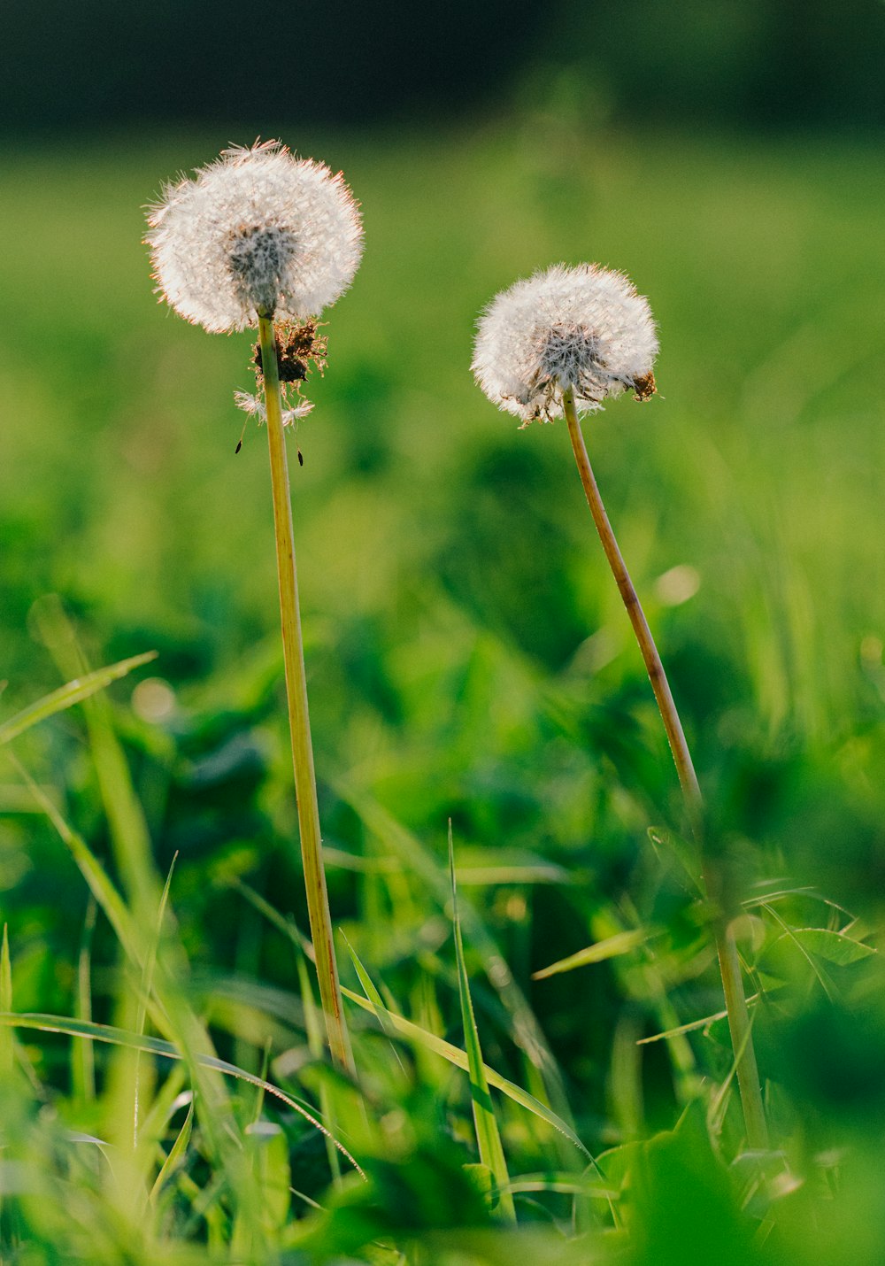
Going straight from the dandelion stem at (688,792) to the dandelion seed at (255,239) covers 6 inches.
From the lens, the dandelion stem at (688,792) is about 14 inches away.
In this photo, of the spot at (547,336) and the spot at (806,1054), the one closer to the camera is the spot at (806,1054).
